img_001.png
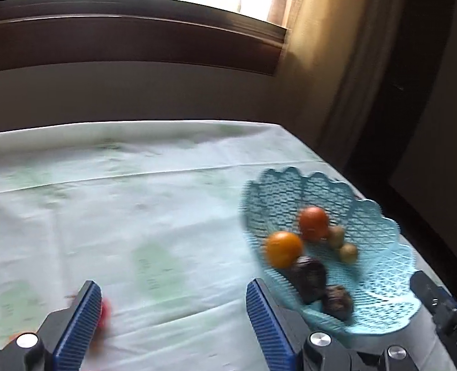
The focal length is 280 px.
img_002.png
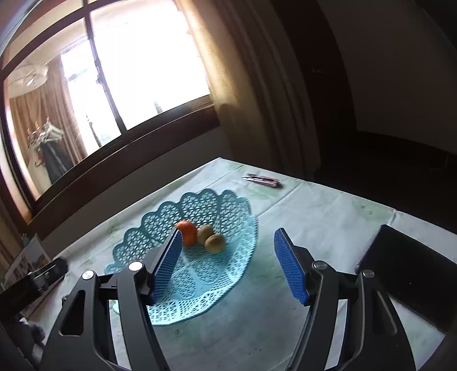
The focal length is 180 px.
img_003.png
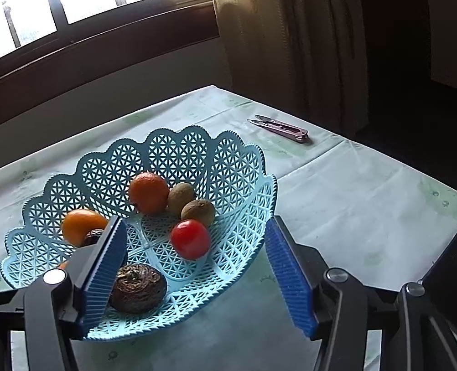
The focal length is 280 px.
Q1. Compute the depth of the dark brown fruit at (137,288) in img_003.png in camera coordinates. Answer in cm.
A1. Around 16.6 centimetres.

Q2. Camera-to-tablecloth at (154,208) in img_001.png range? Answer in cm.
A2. Around 29.1 centimetres.

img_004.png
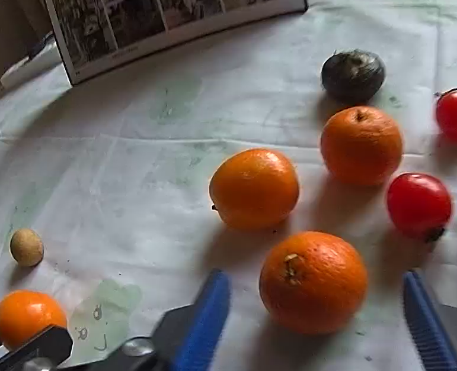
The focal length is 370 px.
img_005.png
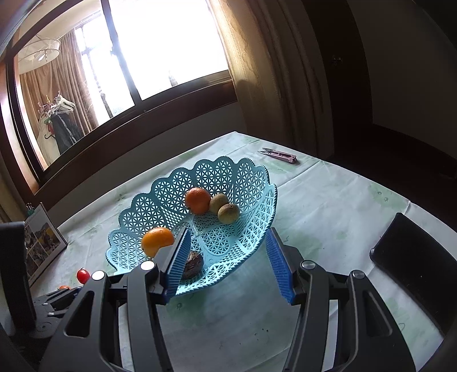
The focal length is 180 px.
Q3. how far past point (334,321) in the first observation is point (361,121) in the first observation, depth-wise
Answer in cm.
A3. Around 85.4 centimetres.

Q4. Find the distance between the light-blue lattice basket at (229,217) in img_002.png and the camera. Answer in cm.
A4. Around 24.7 centimetres.

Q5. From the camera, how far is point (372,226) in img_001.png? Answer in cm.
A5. Around 32.2 centimetres.

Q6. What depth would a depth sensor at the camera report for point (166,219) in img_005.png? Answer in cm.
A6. Around 26.2 centimetres.

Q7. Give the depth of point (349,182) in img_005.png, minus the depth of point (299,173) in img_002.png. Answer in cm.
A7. -74.1 centimetres.

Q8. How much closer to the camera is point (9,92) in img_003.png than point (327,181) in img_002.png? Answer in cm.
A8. 68.7 centimetres.

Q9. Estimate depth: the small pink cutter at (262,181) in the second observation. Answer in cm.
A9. Around 34.1 centimetres.

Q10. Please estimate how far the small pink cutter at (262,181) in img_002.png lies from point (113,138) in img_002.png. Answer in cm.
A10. Around 77.6 centimetres.

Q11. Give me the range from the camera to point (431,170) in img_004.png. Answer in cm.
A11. Around 15.9 centimetres.

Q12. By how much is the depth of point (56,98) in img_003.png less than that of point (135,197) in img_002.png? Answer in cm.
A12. 9.5 centimetres.

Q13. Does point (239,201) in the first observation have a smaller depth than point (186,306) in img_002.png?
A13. No.

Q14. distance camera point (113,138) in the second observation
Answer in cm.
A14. Around 72.1 centimetres.

